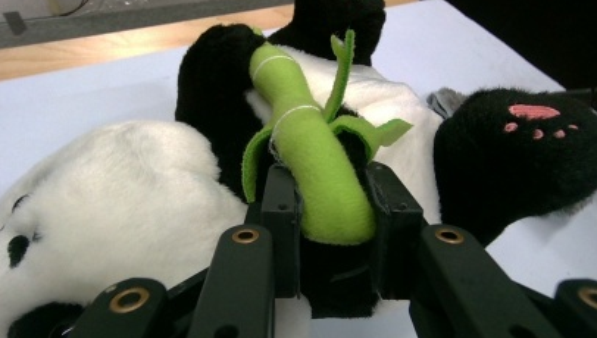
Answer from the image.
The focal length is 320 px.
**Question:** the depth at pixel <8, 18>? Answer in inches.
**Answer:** I'd say 44.7in.

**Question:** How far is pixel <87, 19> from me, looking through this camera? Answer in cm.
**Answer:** The camera is 122.2cm from pixel <87, 19>.

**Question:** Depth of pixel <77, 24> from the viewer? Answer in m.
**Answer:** The depth is 1.195m.

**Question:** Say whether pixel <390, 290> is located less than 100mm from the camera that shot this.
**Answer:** Yes.

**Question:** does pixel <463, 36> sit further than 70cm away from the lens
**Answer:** No.

